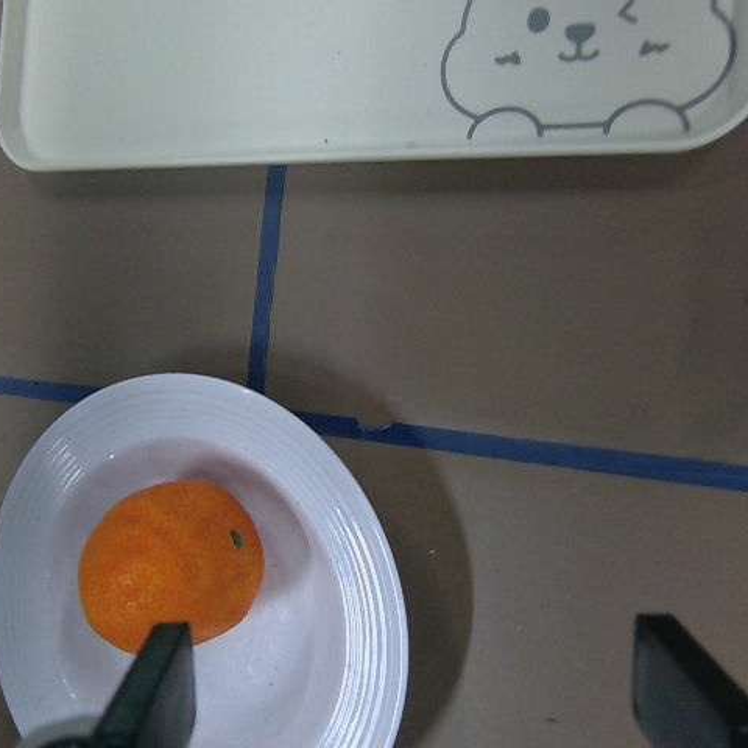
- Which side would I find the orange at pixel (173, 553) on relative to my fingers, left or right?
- The answer is left.
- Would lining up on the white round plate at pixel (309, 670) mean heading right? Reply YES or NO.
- NO.
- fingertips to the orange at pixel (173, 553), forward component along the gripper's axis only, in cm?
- Approximately 12.5 centimeters.
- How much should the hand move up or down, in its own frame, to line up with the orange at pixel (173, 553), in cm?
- In the tool frame, the vertical correction needed to align with the orange at pixel (173, 553) is 2.8 centimeters down.
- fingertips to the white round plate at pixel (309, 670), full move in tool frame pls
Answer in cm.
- Move the gripper 3.3 centimeters to the left, 9.3 centimeters down and 15.5 centimeters forward.
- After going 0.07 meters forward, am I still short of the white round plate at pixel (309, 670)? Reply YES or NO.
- YES.
